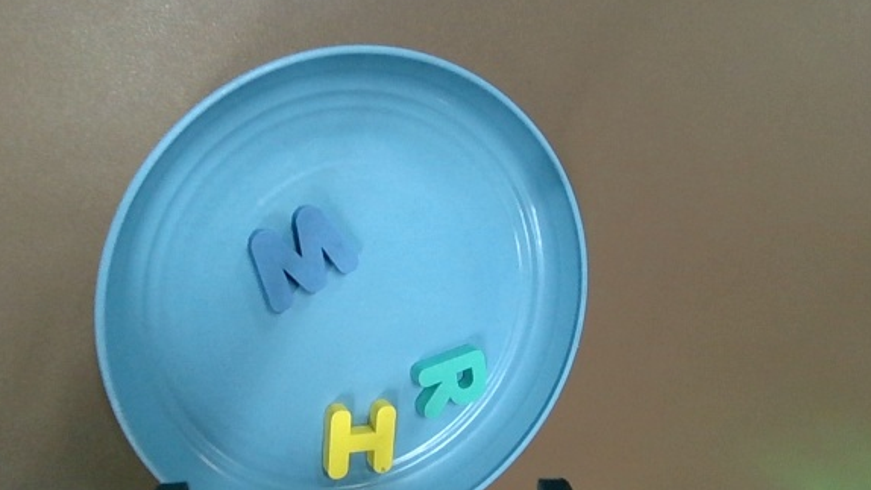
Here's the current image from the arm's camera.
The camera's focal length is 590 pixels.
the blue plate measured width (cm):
19.3
